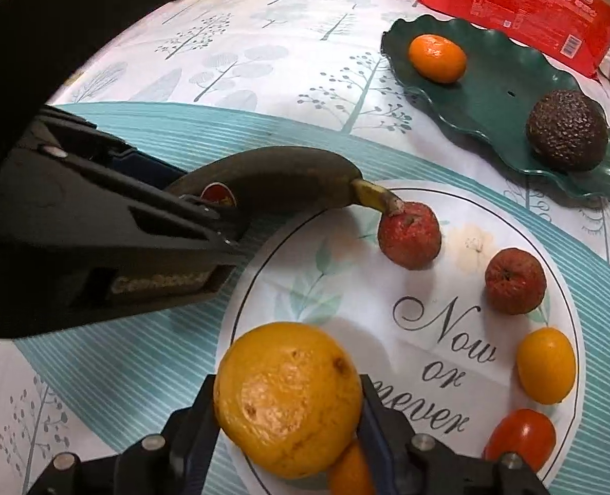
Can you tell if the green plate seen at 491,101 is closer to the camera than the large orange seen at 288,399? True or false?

false

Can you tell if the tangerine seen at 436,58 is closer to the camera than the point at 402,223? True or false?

false

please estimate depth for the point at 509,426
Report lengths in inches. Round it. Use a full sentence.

From the lens, the point at 509,426 is about 4 inches away.

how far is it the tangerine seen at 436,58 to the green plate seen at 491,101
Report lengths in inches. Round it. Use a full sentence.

The distance separating the tangerine seen at 436,58 and the green plate seen at 491,101 is roughly 2 inches.

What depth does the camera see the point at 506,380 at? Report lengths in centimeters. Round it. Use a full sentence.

The range from the camera to the point at 506,380 is 12 centimeters.

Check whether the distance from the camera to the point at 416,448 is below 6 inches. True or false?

true

